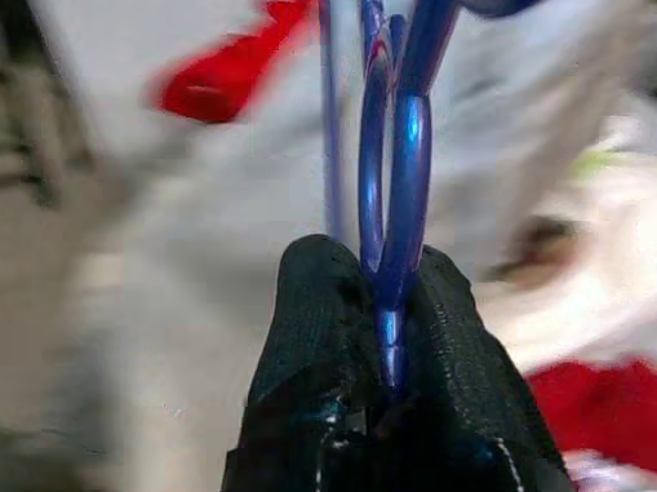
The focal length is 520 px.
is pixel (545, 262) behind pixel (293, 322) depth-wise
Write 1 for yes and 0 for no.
1
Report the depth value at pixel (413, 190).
71 mm
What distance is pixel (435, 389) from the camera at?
63 mm
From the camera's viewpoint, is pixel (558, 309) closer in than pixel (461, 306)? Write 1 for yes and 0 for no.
0
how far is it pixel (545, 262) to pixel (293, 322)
349 mm
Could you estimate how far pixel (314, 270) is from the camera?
77 mm
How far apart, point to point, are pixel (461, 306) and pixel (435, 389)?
16 mm
